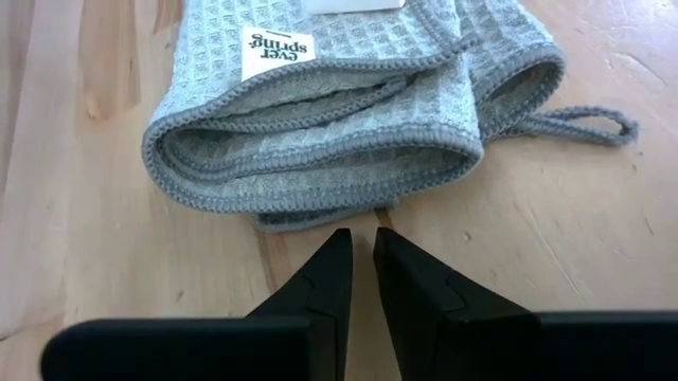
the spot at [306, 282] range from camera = 0.070 meters
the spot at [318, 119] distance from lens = 0.096 meters
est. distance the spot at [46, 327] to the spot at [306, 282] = 0.134 meters
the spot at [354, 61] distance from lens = 0.094 meters
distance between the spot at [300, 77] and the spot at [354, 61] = 0.015 meters
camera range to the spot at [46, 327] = 0.137 meters
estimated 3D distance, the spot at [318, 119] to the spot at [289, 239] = 0.046 meters
